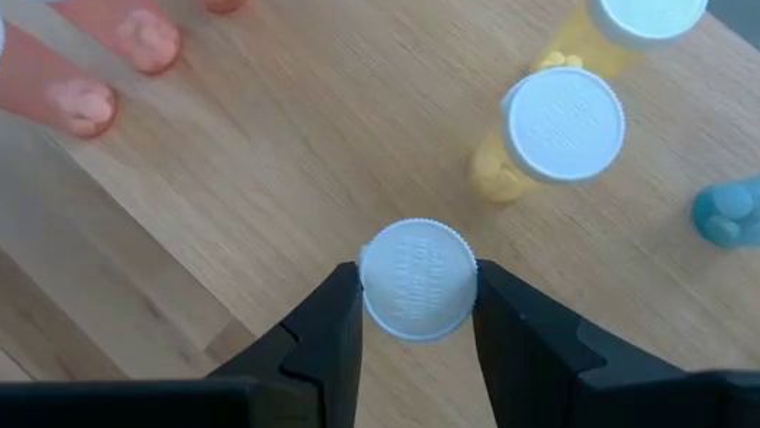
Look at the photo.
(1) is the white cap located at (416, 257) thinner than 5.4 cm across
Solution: Yes.
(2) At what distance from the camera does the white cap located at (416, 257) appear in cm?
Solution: It's about 9.9 cm away.
